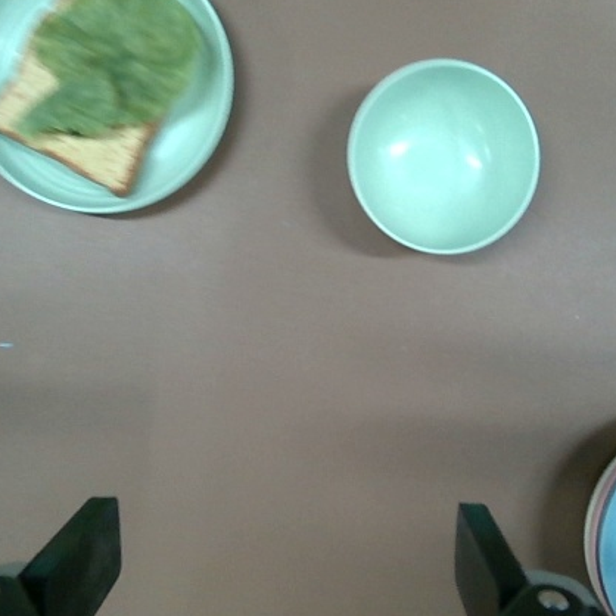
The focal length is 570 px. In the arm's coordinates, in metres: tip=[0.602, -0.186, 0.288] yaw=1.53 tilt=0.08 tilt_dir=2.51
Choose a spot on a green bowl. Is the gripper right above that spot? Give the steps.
Green bowl: pixel (442, 159)
Spot straight below the gripper: (296, 387)
Error right in the picture: about 0.117 m
Error up in the picture: about 0.177 m
Picture right, in the arm's axes = (cos(yaw), sin(yaw)) = (cos(1.53), sin(1.53)) = (0.041, 0.999)
Picture up, in the arm's axes = (-sin(yaw), cos(yaw)) = (-0.999, 0.041)
Move = error right * picture right + error up * picture up = 0.117 * (0.041, 0.999) + 0.177 * (-0.999, 0.041) = (-0.172, 0.124) m
Goal = tip + move = (0.602, -0.186) + (-0.172, 0.124) = (0.430, -0.062) m
Distance to move = sqrt((-0.172)^2 + 0.124^2) = 0.212 m
Lined up (within 0.02 m)? 0.212 >= 0.02, so no
